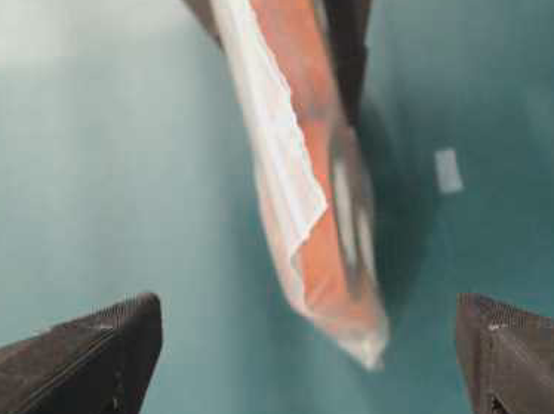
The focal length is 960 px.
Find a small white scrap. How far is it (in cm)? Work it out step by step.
Location: (448, 170)
Opposite edges: (443, 150), (452, 193)
Apparent size = sqrt((452 - 443)**2 + (193 - 150)**2) = 44 px
Actual size ~ 1.9 cm
Distance = focal length * actual size / apparent size = 960 * 1.9 / 44 = 41.5 cm
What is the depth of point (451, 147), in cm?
40.1
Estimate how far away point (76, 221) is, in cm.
41.9
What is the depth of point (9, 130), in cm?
43.5
